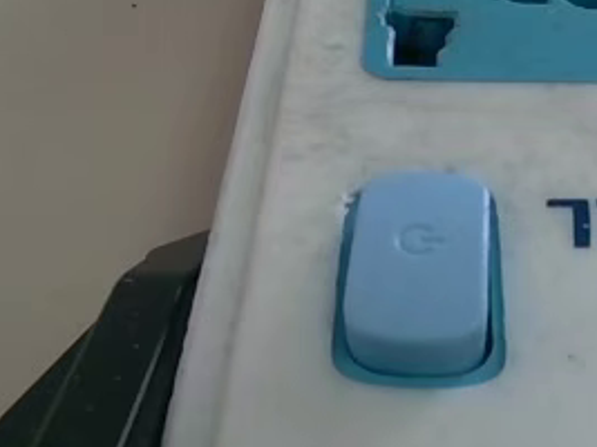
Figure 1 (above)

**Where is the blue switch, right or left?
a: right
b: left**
a

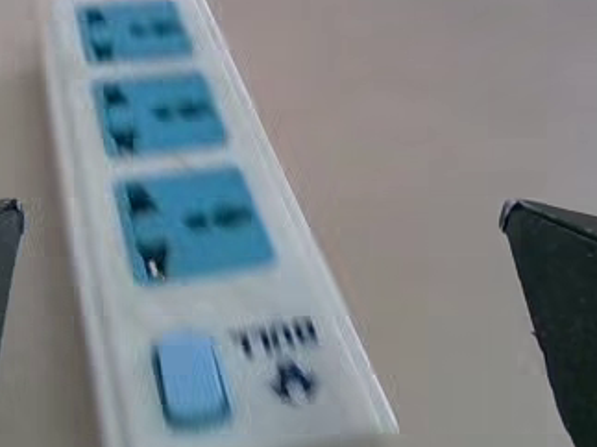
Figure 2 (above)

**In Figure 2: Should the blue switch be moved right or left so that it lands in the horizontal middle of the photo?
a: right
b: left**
a

